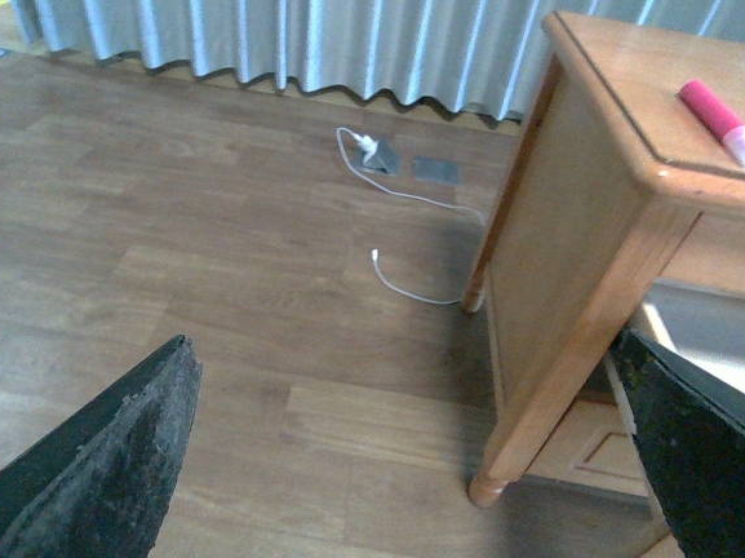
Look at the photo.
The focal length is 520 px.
[request] How far is the marker from the end of the gripper fingers? (in inches) Leave out the unit.
[reply] 15
